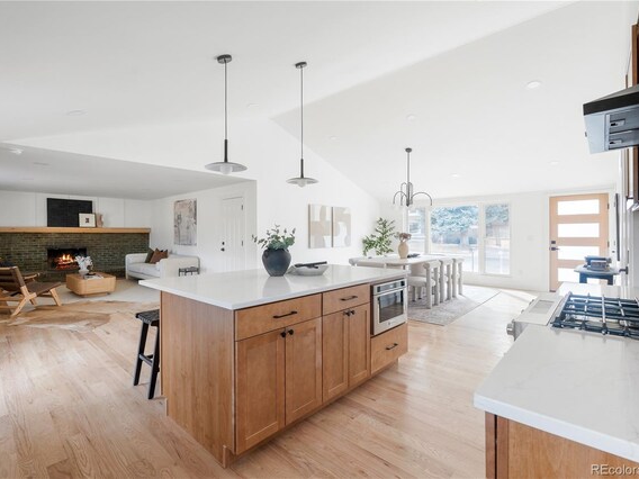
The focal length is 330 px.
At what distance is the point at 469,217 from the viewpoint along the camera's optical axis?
7.76 metres

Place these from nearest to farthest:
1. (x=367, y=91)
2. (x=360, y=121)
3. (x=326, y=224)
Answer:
(x=367, y=91), (x=360, y=121), (x=326, y=224)

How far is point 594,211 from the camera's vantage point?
248 inches

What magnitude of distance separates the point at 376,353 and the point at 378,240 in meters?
5.88

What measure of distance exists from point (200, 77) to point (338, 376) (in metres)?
2.54

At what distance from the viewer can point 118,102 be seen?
2786 millimetres

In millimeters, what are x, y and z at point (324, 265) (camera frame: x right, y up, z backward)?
(35, -221, -2775)

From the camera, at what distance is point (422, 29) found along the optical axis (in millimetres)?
2744

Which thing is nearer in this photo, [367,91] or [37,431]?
[37,431]

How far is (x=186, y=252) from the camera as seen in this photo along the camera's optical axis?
7.64 meters

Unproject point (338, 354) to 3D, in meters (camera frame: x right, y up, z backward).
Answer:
(0.12, -0.77, -2.21)

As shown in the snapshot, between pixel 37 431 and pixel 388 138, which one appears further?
pixel 388 138

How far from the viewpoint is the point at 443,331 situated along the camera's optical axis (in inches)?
160

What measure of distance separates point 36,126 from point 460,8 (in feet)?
12.3

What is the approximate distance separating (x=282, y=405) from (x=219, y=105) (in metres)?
3.28

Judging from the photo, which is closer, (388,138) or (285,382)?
(285,382)

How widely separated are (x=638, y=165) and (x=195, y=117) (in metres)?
4.12

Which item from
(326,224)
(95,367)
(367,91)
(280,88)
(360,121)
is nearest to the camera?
(95,367)

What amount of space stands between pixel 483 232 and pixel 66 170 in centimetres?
797

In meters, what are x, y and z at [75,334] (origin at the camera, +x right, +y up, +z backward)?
(-2.87, -1.12, -3.75)

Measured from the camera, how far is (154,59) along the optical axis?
82.0 inches

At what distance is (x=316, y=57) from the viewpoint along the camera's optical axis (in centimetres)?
282

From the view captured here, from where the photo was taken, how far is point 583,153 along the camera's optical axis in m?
5.25
